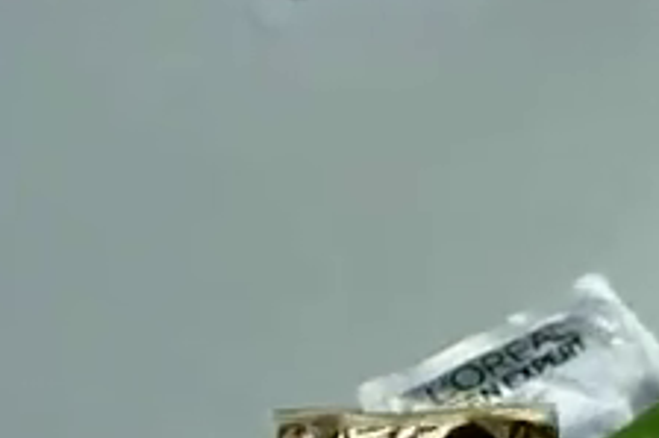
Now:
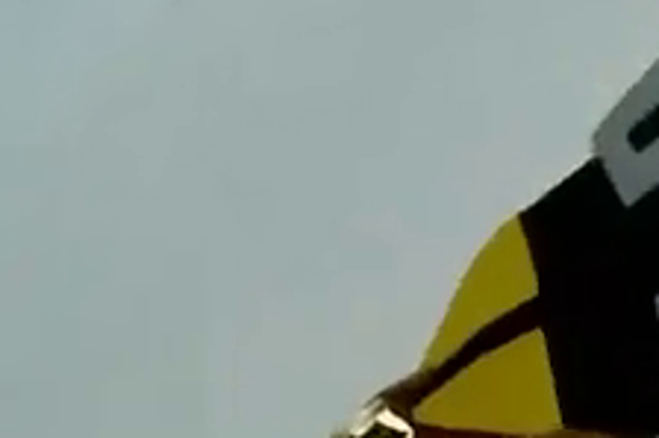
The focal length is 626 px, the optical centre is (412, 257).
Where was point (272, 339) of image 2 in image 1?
[231, 376]
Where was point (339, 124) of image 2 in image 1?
[333, 197]
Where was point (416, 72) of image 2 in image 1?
[413, 153]
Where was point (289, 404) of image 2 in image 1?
[230, 428]
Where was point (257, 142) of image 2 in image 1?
[265, 199]
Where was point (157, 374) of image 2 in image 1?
[148, 383]
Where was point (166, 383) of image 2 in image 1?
[153, 391]
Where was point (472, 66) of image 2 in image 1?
[463, 156]
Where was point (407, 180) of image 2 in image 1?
[368, 264]
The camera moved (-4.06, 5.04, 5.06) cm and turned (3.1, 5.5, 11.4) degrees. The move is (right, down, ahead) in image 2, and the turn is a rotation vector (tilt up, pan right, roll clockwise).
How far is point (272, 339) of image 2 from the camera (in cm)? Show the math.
Same point in image 1: (231, 376)
Lens distortion: too large to triangulate
Estimated depth ≈ 17.0 cm
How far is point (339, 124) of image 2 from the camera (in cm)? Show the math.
Same point in image 1: (333, 197)
Lens distortion: small
Without the rotation = (333, 197) rotated by (-3.1, -5.5, -11.4) degrees = (265, 253)
Shift in y = 253 - 124 = 129 px
Pixels from centre = 253 - 257 = -4 px
Depth = (focal length · move down - pixels from centre · move ahead) / shift = (626 · 5.04 - (-4) · 5.06) / 129 = (3155.04 - (-20.24)) / 129 = 3175.28 / 129 = 24.6 cm
